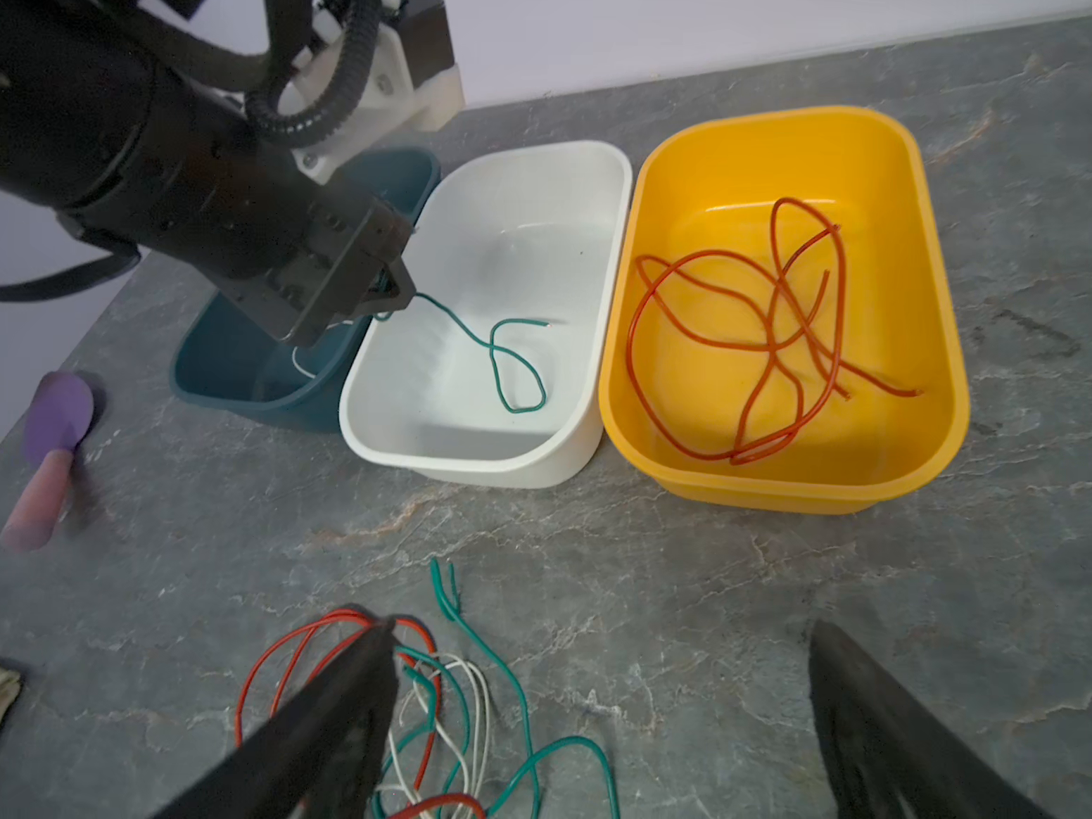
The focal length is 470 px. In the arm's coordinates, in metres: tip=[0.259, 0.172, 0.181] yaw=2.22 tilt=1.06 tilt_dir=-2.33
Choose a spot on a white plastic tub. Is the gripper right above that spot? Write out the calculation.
White plastic tub: pixel (516, 243)
Spot straight below the gripper: (690, 684)
Offset right in the picture ≈ -0.115 m
Offset up in the picture ≈ 0.307 m
Picture right, in the arm's axes = (cos(yaw), sin(yaw)) = (cos(2.22), sin(2.22)) = (-0.605, 0.797)
Picture up, in the arm's axes = (-sin(yaw), cos(yaw)) = (-0.797, -0.605)
Move = offset right × picture right + offset up × picture up = -0.115 × (-0.605, 0.797) + 0.307 × (-0.797, -0.605) = (-0.175, -0.277) m
New position = tip + move = (0.259, 0.172) + (-0.175, -0.277) = (0.084, -0.105) m
Distance to move = √((-0.175)² + (-0.277)²) = 0.328 m
Lined up (within 0.02 m)? 0.328 ≥ 0.02, so no
